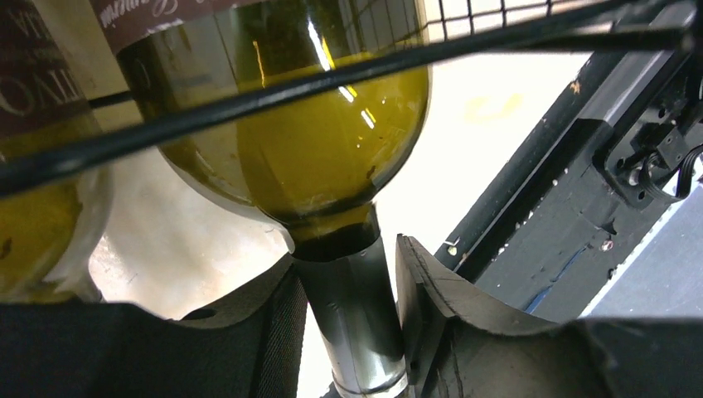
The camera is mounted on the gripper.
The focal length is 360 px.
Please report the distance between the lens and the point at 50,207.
8.3 cm.
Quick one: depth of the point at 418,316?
9.4 cm.
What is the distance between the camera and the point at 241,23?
6.5 cm.
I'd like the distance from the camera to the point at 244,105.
4.9 cm.
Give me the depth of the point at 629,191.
24.5 cm.
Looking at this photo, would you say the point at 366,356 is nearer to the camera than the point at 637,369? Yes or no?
No.
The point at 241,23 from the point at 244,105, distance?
2.6 cm.
